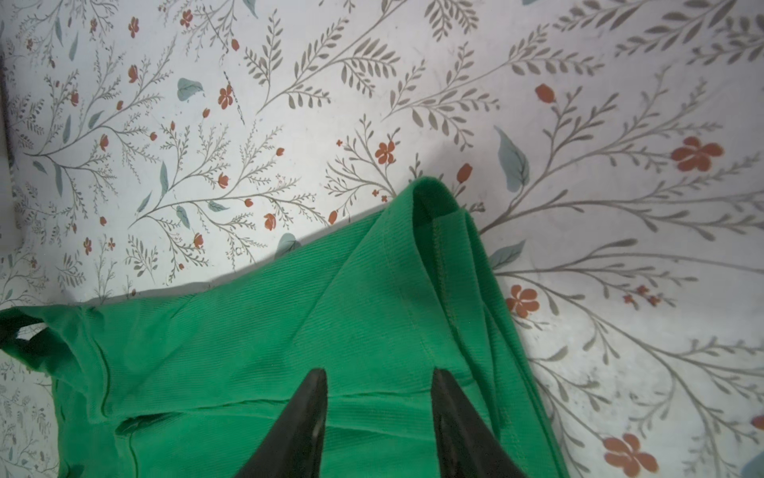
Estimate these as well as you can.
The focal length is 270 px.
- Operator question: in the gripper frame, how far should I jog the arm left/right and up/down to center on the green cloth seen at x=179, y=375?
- 14.8 cm left / 9.2 cm down
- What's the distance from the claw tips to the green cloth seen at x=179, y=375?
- approx. 18.9 cm
